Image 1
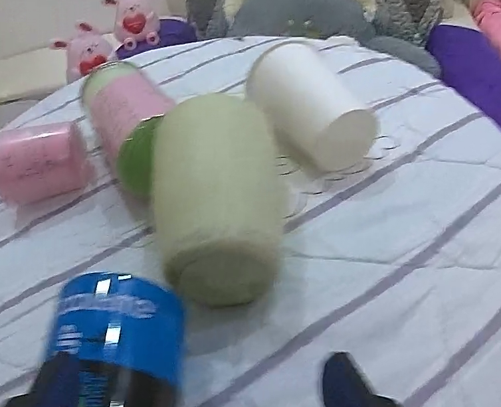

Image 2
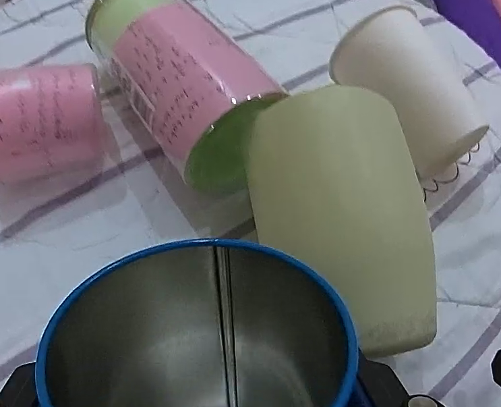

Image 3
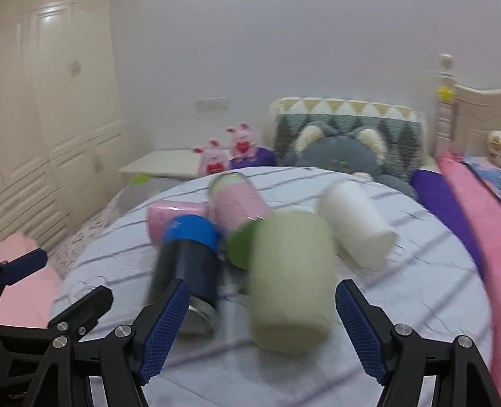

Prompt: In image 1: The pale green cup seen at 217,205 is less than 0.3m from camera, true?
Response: Yes.

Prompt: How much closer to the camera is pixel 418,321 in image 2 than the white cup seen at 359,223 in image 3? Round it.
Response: 0.09m.

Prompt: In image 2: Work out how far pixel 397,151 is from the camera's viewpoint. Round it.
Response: Approx. 0.16m.

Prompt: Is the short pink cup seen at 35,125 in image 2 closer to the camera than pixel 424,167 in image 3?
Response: Yes.

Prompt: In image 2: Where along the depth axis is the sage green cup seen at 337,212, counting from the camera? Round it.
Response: Approx. 0.15m.

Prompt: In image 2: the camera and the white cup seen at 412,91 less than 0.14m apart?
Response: No.

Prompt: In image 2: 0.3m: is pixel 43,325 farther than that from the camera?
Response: No.

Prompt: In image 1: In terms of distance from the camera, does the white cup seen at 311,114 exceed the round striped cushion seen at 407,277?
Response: Yes.

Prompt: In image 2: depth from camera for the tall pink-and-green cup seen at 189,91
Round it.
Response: Approx. 0.18m.

